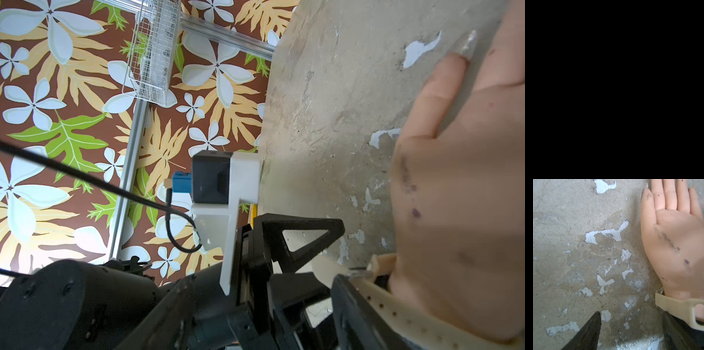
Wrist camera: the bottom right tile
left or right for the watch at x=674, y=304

That's right.

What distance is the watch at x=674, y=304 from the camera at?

I'd estimate 0.085 meters.

